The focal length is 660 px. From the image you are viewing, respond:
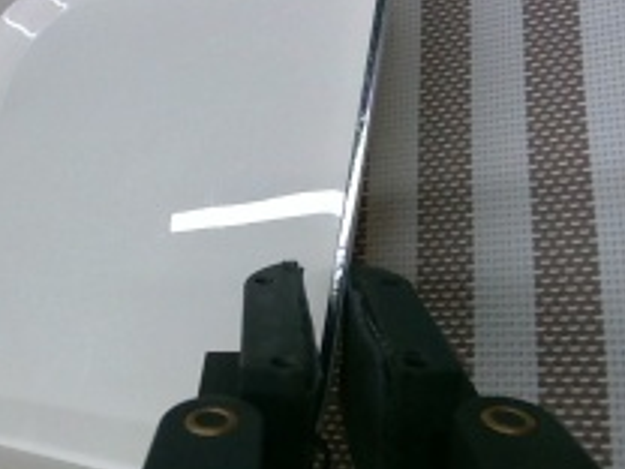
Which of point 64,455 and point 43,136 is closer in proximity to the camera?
point 64,455

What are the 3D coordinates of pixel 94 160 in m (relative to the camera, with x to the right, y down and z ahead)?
(-0.060, -0.020, 0.176)

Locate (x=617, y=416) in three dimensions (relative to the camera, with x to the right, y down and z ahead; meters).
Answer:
(0.052, 0.031, 0.115)

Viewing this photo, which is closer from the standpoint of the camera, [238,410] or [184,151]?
[238,410]

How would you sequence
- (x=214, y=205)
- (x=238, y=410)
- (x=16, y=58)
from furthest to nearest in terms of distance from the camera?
(x=16, y=58), (x=214, y=205), (x=238, y=410)

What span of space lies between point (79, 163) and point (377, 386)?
0.424 ft

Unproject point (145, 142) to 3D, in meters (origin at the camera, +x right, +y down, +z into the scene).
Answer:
(-0.044, -0.024, 0.172)

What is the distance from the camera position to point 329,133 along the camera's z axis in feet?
0.495

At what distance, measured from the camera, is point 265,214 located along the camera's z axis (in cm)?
14.8

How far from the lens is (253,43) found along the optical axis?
17.2 centimetres

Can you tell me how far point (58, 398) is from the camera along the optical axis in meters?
0.155

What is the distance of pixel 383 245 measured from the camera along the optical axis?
14.2cm

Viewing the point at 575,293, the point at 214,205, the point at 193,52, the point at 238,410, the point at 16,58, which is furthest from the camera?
the point at 16,58

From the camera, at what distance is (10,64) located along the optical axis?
0.200m

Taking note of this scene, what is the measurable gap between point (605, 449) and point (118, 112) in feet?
0.465

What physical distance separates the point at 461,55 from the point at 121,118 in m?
0.090

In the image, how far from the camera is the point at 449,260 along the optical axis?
13.6 centimetres

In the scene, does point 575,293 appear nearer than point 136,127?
Yes

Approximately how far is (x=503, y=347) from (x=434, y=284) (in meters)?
0.019

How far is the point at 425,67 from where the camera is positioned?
6.14 inches

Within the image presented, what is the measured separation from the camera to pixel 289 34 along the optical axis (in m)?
0.170

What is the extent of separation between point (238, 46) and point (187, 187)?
41 mm

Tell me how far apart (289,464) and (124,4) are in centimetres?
16.0
